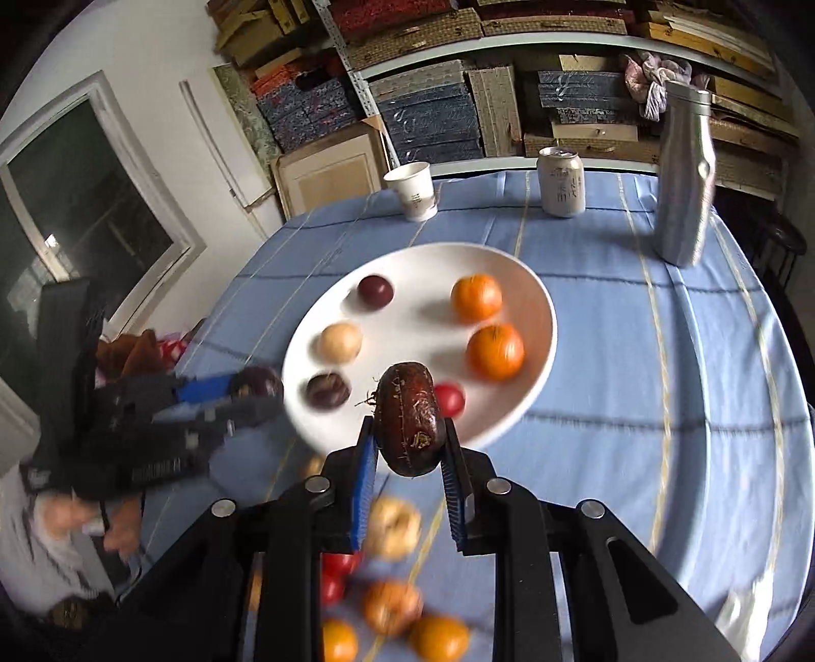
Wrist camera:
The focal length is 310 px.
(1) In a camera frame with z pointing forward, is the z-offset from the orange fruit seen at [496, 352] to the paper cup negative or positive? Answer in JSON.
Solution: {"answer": "positive"}
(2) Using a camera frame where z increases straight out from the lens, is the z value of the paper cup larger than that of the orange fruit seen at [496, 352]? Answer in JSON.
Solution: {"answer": "yes"}
